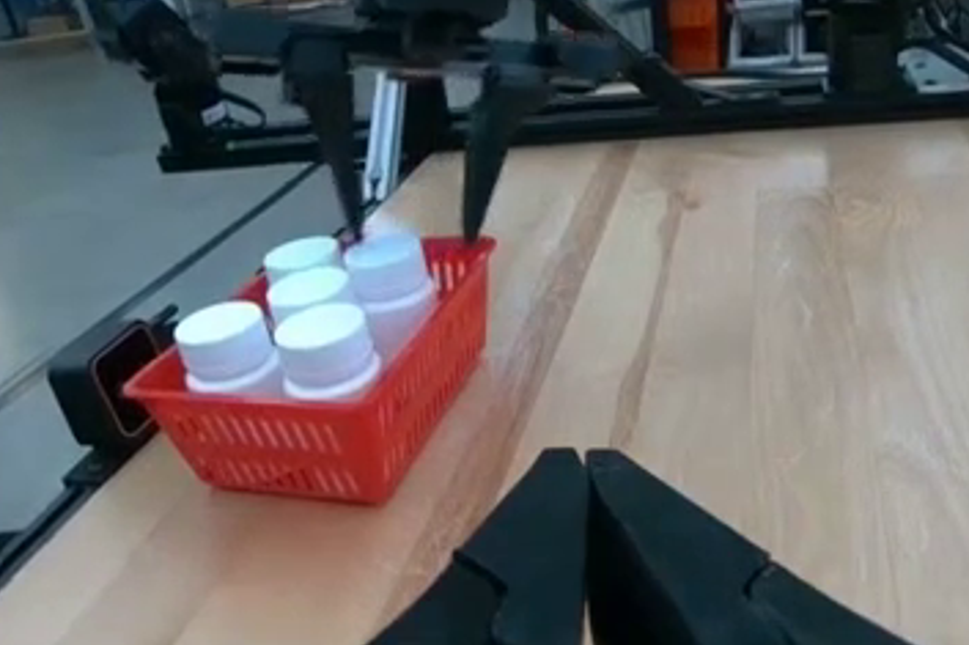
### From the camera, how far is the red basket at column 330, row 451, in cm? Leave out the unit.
34.1

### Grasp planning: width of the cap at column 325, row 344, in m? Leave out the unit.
0.034

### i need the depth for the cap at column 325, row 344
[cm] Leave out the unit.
33.0

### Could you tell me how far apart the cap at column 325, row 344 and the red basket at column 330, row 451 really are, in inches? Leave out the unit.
1.7

